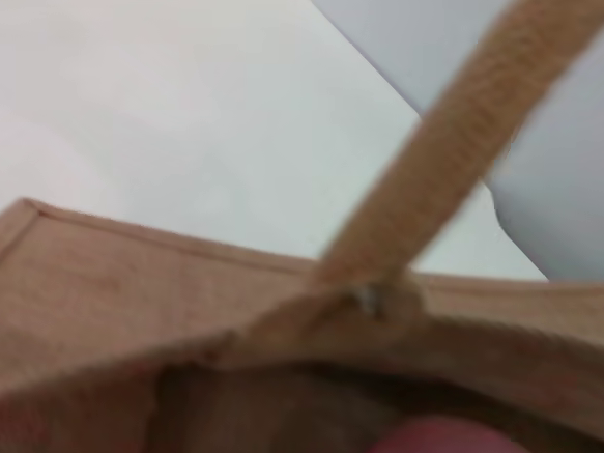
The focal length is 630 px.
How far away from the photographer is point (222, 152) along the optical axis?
1.447ft

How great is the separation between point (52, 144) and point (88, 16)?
18.9 cm

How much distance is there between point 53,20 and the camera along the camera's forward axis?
0.524 m

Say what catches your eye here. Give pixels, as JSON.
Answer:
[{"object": "peach", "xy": [446, 448]}]

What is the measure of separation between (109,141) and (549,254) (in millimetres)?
321

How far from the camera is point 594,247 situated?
1.392 ft

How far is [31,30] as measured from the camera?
1.655ft

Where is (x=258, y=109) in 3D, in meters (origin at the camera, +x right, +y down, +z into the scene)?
(-0.034, -0.092, 0.494)

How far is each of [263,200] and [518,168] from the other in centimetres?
20.1

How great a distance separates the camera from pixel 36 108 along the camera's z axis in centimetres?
43.0

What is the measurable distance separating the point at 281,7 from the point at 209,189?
1.037 ft

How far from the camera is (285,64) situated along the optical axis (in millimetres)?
560

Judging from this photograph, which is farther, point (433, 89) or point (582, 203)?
point (433, 89)

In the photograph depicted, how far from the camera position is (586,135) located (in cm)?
41.7

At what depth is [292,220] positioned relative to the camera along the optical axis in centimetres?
40.4

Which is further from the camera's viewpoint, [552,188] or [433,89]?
[433,89]

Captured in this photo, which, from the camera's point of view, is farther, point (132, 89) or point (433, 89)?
point (433, 89)

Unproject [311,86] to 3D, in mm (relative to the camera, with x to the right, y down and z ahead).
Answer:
(8, -121, 541)
